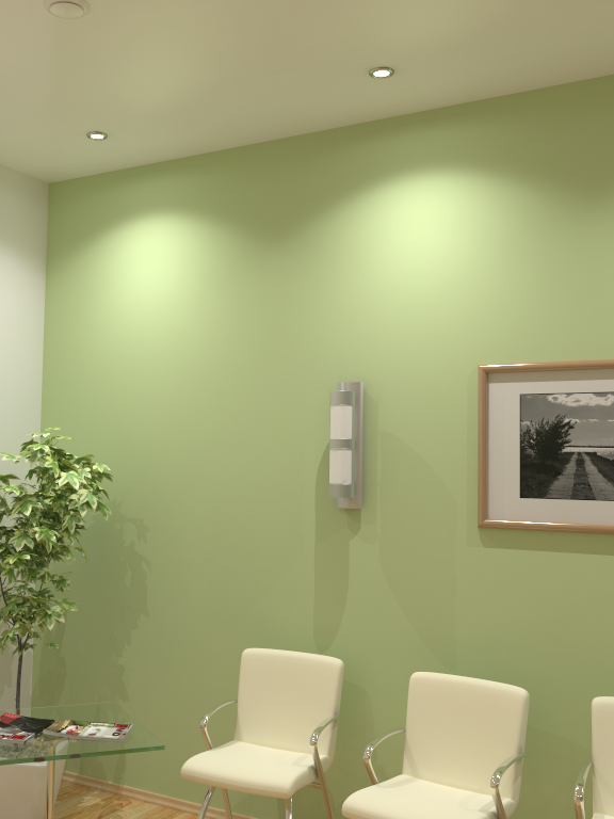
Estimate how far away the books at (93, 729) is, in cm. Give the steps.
Edges: (47, 727), (129, 732)
True size ~ 33.8 cm
Size in pixels = sqrt((129 - 47)**2 + (732 - 727)**2) = 82 px
Focal length ~ 950 px
Depth = focal length * true size / size in pixels = 950 * 33.8 / 82 = 391.6 cm
